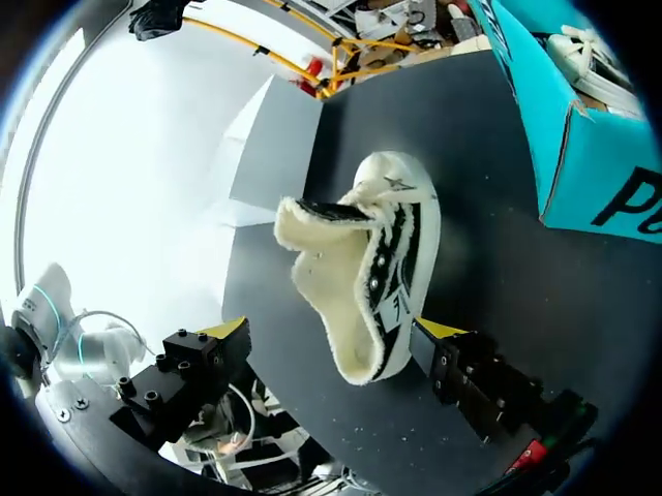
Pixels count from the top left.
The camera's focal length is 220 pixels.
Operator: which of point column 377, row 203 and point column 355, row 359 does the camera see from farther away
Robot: Point column 355, row 359 is the more distant one.
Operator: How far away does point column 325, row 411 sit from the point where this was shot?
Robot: Its depth is about 27.1 centimeters.
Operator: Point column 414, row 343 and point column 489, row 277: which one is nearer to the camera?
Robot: Point column 414, row 343 is closest.
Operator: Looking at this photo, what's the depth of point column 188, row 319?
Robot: Roughly 131.8 centimeters.
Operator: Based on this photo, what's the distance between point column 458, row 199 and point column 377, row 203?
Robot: About 9.9 centimeters, straight-line.
